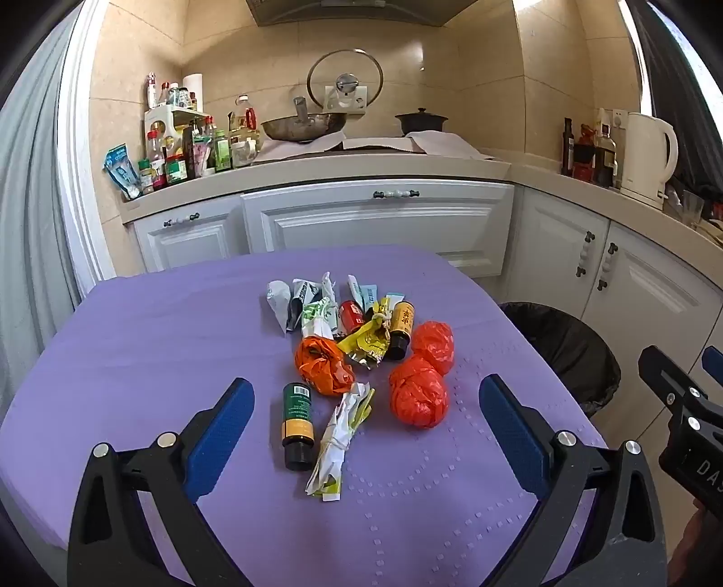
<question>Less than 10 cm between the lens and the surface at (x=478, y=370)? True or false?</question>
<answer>False</answer>
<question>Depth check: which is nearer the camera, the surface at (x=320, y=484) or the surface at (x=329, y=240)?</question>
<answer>The surface at (x=320, y=484)</answer>
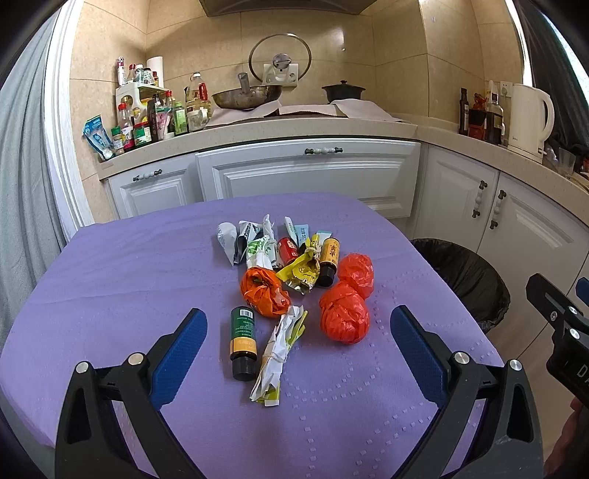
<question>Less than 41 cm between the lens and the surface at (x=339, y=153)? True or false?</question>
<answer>False</answer>
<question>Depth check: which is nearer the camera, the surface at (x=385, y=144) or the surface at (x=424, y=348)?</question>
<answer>The surface at (x=424, y=348)</answer>
